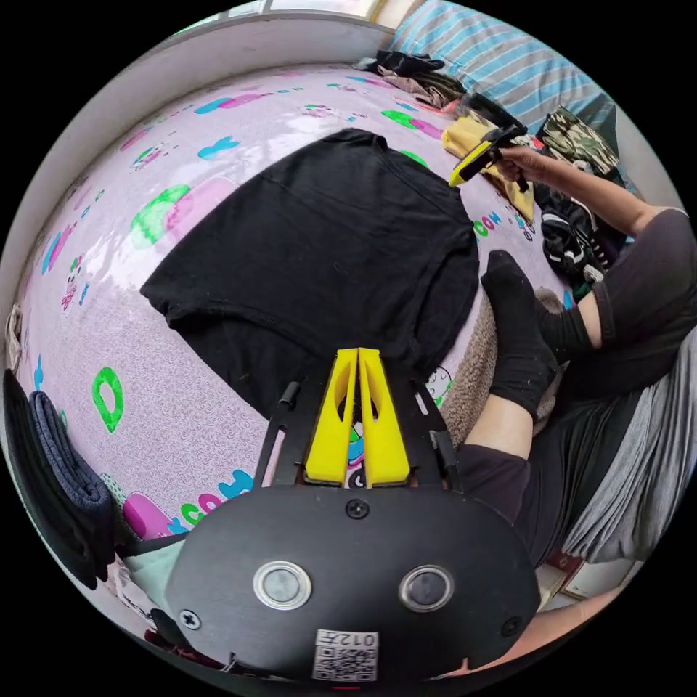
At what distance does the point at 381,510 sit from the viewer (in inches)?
1.78

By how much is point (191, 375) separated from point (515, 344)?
1.313ft

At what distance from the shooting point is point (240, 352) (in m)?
0.198

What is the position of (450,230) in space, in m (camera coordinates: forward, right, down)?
(0.270, 0.162, -0.196)

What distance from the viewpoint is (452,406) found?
0.220 meters

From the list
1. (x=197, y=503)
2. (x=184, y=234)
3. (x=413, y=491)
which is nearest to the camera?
(x=413, y=491)

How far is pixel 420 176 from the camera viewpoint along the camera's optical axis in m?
0.282

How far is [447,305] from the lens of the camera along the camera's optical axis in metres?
0.256

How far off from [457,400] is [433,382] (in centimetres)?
3.9

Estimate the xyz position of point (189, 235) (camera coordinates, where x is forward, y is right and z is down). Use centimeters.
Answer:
(18.3, -20.0, -14.6)

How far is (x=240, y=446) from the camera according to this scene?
189 mm

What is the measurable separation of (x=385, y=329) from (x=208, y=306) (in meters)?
0.204

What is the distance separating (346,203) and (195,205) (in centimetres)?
22.7

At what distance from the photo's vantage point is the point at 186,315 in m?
0.178

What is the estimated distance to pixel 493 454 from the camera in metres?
0.174

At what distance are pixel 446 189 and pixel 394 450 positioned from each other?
1.497 ft

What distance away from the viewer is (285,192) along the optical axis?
0.731ft

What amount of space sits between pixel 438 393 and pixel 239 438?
9.58 inches

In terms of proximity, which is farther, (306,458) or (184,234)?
(184,234)

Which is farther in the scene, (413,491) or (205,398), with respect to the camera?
(205,398)

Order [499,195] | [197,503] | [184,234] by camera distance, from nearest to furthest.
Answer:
[197,503], [184,234], [499,195]

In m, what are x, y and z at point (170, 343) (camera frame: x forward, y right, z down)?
(0.183, -0.209, -0.010)
